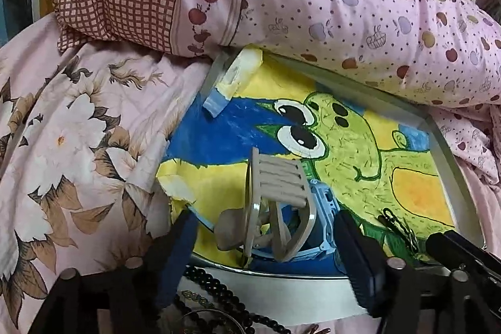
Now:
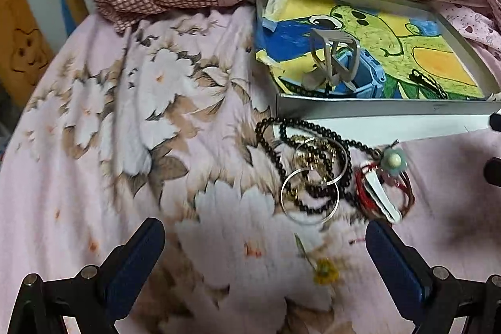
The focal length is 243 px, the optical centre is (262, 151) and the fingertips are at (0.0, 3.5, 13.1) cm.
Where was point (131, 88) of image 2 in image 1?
[22, 147]
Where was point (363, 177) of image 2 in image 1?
out of view
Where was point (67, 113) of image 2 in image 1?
out of view
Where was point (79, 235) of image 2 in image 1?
out of view
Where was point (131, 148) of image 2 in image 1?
out of view
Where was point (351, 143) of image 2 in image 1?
[262, 319]
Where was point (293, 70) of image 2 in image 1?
[220, 184]
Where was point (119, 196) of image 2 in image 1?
out of view
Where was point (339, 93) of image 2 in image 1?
[264, 255]
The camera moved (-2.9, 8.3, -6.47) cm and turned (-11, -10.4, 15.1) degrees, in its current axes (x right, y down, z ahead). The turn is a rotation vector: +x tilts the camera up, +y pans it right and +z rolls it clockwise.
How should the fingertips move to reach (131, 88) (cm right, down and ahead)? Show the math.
Match in image 1: (22, 147)
Lens distortion: too large to triangulate
Estimated depth ~ 22.2 cm
Right of the camera ~ -13.7 cm
Down from the camera ~ -6.6 cm
Offset = (right, down, depth) - fingertips = (-13.7, -6.6, 22.2) - (0.0, 3.5, 13.1) = (-13.7, -10.1, 9.1) cm
Would the fingertips close on that exact spot? no
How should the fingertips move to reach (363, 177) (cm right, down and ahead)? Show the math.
Match in image 1: out of view, so can't triangulate
Estimated depth ~ 18.0 cm
Right of the camera ~ 8.0 cm
Down from the camera ~ 2.0 cm
Offset = (right, down, depth) - fingertips = (8.0, 2.0, 18.0) - (0.0, 3.5, 13.1) = (8.0, -1.5, 4.9) cm
Would the fingertips close on that exact spot? no
